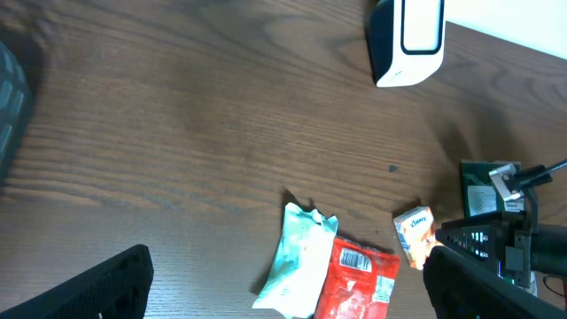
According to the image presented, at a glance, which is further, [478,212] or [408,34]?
[478,212]

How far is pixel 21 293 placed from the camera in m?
0.280

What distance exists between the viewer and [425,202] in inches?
17.51

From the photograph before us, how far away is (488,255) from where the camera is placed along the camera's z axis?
34.4cm

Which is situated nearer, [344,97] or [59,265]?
[59,265]

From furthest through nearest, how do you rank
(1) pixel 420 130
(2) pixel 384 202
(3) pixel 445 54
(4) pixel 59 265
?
(3) pixel 445 54, (1) pixel 420 130, (2) pixel 384 202, (4) pixel 59 265

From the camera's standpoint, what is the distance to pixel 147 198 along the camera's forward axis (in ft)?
1.065

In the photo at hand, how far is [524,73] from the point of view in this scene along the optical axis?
1.828 ft

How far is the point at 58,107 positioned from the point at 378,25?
1.379 ft

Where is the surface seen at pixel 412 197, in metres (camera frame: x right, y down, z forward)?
(0.193, 0.057, 0.438)

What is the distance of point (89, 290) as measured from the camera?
0.068 metres

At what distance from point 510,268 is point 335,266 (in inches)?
7.76

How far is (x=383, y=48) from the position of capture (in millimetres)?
406

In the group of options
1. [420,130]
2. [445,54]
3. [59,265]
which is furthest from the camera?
[445,54]

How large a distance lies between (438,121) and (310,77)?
0.233m

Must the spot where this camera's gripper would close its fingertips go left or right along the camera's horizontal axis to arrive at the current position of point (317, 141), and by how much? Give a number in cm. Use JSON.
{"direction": "right", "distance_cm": 4.5}

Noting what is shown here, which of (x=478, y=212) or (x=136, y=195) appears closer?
(x=136, y=195)

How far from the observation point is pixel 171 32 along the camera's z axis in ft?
1.166

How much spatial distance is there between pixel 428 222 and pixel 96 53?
48.2 cm

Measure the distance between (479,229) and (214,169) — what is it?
335mm

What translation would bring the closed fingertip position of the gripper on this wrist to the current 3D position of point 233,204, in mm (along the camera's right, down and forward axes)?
(-63, 21, 259)

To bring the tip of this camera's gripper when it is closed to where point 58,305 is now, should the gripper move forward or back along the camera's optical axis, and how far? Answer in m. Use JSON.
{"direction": "back", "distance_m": 0.035}

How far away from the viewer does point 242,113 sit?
371mm

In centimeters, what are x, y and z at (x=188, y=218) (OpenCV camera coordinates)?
(-11.4, 6.9, 33.6)

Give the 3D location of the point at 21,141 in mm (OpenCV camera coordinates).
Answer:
(-273, -19, 294)

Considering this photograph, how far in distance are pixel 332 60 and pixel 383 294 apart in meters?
0.329

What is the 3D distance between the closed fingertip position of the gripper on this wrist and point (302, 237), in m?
0.254
